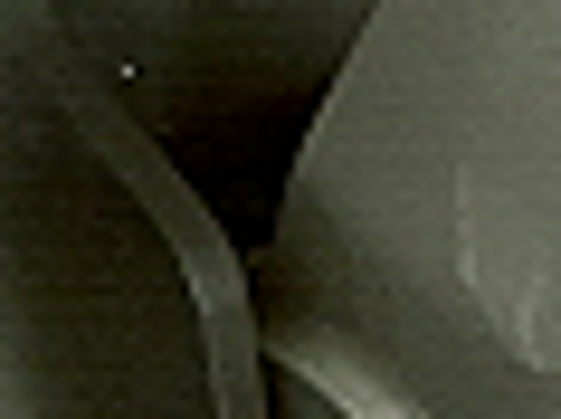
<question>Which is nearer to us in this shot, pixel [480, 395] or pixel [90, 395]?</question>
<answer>Pixel [480, 395]</answer>
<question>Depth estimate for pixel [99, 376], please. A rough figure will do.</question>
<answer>155 mm</answer>
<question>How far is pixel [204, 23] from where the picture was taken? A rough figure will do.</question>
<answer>226 mm</answer>
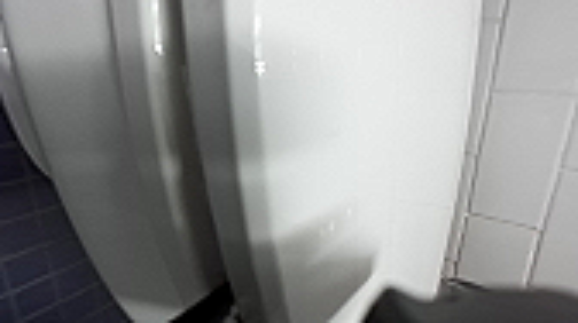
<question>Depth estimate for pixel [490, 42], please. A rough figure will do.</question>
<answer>350 mm</answer>
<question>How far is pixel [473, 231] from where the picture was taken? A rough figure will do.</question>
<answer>403 mm</answer>
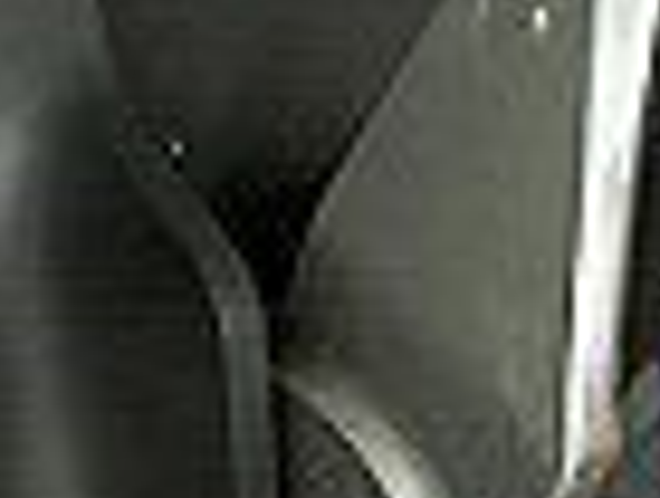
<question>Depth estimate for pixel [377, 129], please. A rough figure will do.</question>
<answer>168 mm</answer>
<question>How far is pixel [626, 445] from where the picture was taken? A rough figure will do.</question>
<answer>145 mm</answer>
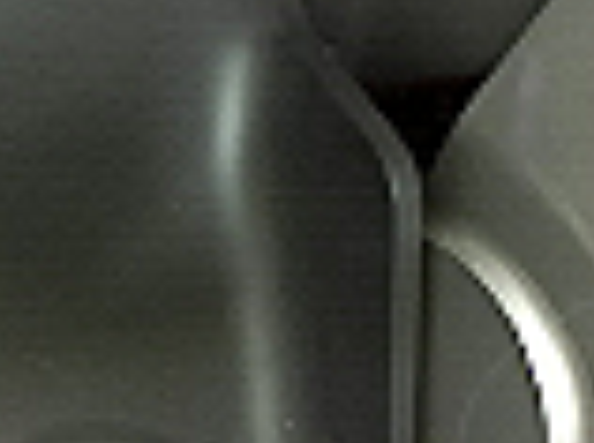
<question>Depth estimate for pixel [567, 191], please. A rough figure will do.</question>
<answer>172 mm</answer>
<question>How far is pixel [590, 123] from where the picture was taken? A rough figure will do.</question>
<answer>166 mm</answer>
